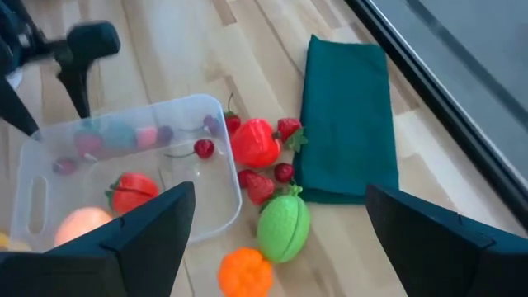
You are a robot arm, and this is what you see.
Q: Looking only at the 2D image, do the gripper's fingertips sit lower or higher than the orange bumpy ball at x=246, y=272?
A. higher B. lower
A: A. higher
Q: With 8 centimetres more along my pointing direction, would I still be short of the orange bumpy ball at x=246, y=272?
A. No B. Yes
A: B. Yes
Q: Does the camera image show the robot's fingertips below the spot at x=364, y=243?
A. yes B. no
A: B. no
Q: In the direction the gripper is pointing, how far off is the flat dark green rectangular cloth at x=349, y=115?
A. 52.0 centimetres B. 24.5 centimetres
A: B. 24.5 centimetres
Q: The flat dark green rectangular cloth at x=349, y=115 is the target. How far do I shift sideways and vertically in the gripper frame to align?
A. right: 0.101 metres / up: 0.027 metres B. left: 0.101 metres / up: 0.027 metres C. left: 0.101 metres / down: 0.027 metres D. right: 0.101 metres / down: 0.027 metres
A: D. right: 0.101 metres / down: 0.027 metres
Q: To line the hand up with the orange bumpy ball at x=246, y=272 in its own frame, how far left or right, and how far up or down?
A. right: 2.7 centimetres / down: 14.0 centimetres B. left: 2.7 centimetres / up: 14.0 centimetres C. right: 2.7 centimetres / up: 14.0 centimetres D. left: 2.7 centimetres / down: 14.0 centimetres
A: D. left: 2.7 centimetres / down: 14.0 centimetres
